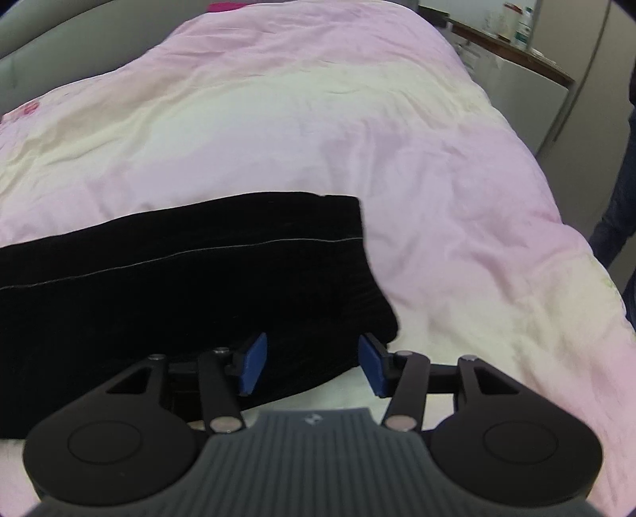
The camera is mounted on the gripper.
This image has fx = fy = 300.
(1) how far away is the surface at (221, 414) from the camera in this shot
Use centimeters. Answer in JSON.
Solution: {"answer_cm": 6.0}
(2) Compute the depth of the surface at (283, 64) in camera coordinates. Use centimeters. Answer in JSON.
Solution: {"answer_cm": 44.6}
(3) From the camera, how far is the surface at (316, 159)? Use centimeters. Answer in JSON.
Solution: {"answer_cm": 31.2}
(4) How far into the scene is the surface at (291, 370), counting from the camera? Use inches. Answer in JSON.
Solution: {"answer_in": 7.0}
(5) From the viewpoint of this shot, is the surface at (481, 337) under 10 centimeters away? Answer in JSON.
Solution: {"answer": false}
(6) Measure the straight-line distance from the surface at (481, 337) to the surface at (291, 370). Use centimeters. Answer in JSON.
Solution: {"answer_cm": 17.7}
